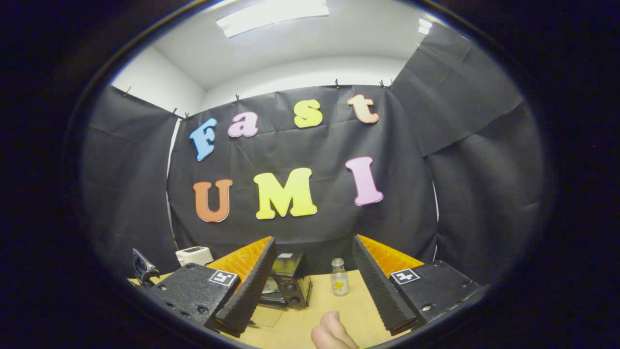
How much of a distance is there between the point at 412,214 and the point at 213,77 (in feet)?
9.214

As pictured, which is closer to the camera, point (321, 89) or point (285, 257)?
point (285, 257)

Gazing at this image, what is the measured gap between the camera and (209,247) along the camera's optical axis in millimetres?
800

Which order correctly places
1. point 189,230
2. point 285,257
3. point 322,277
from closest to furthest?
point 285,257, point 322,277, point 189,230

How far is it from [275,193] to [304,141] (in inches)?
15.22

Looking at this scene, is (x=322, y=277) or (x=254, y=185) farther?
(x=254, y=185)

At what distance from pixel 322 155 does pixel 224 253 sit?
0.945m

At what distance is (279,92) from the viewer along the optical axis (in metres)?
1.031

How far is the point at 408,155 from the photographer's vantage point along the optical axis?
0.825 metres

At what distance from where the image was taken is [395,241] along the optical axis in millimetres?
723

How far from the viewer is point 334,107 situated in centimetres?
96.5

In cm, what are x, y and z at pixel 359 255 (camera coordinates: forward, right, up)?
(12.0, 4.3, -7.9)

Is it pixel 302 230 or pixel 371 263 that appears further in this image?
pixel 302 230

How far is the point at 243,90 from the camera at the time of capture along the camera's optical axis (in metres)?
1.402

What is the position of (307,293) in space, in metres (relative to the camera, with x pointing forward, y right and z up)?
(0.431, -0.014, -0.489)

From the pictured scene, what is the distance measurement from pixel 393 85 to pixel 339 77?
0.637 m

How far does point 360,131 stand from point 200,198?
1187 mm

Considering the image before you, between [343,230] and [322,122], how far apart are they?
2.431 feet

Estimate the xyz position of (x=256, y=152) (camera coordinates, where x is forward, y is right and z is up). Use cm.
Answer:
(93.1, -34.7, 18.2)

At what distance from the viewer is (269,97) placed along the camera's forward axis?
1024 millimetres

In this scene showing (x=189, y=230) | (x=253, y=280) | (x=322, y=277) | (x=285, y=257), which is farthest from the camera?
(x=189, y=230)

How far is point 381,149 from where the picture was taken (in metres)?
0.844

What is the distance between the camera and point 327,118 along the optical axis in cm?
94.6
